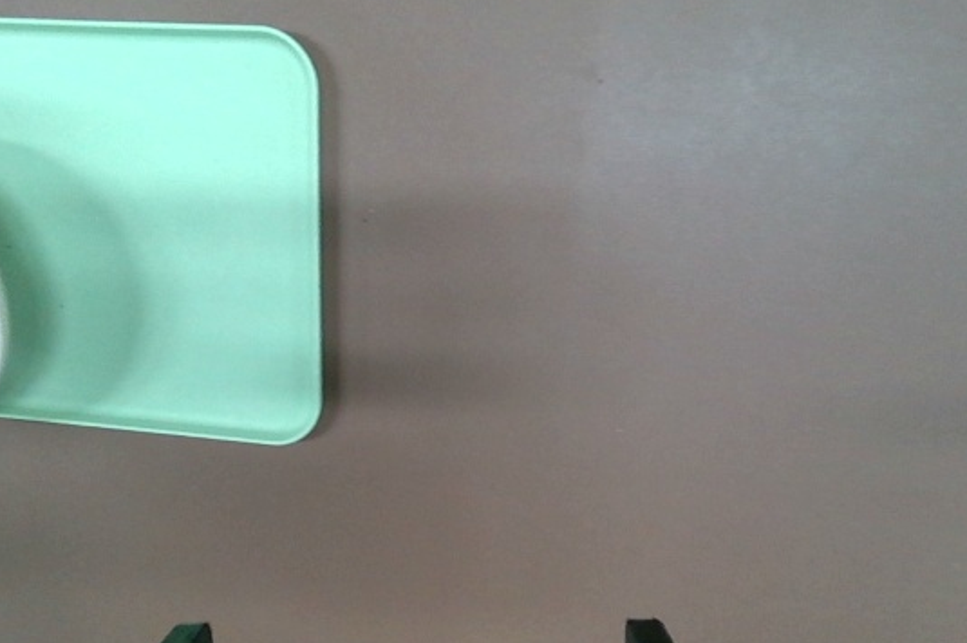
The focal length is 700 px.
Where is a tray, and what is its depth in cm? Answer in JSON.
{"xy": [131, 163], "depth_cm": 44.7}
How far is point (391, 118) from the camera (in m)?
0.422
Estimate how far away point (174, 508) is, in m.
0.529
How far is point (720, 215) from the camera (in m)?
0.413
